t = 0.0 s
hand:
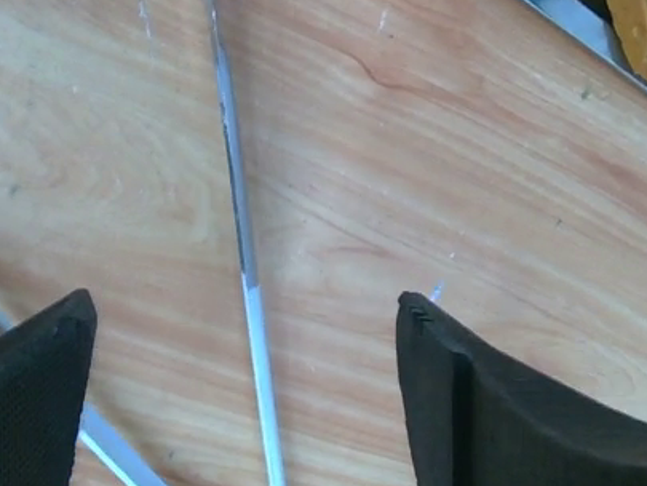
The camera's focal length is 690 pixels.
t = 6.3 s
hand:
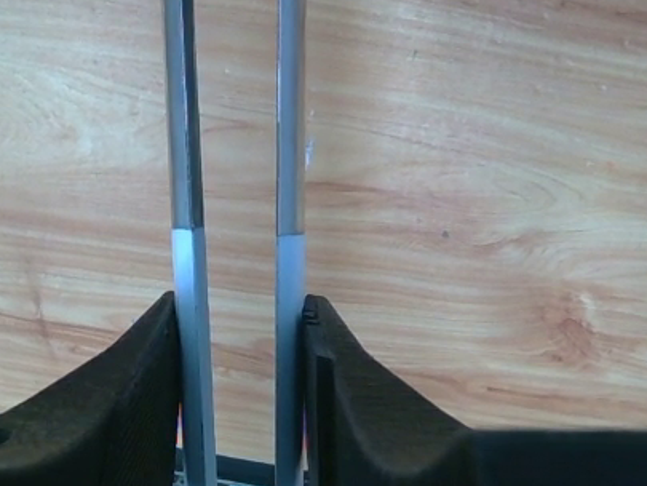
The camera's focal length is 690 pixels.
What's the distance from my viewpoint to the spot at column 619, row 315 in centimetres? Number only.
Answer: 32.7
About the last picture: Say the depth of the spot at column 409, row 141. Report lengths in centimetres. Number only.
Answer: 29.6
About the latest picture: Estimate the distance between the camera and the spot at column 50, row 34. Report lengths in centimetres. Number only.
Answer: 28.3
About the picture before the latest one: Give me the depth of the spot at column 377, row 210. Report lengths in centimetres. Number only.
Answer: 27.7
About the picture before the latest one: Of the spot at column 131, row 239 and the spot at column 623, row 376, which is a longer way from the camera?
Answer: spot at column 623, row 376
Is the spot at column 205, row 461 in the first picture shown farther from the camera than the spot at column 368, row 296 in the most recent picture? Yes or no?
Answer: no
